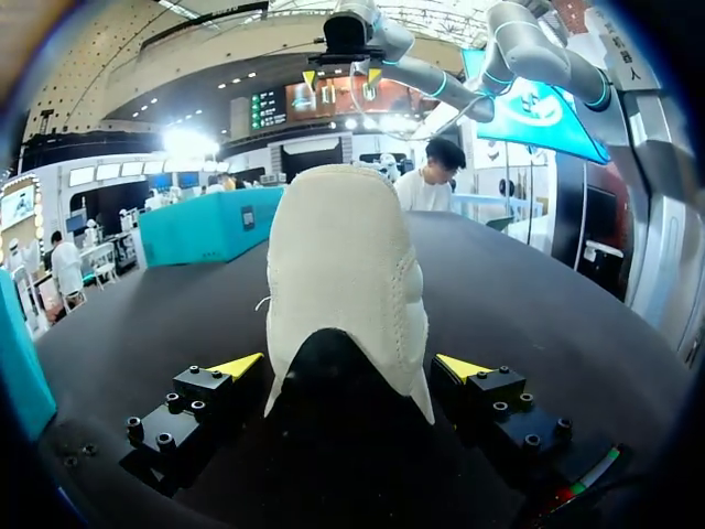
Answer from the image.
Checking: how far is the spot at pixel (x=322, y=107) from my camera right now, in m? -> 4.82 m
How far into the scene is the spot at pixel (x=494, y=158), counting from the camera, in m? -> 3.45 m
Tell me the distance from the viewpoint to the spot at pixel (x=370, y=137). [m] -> 5.15 m
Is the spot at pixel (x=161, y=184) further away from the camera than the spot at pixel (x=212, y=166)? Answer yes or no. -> no
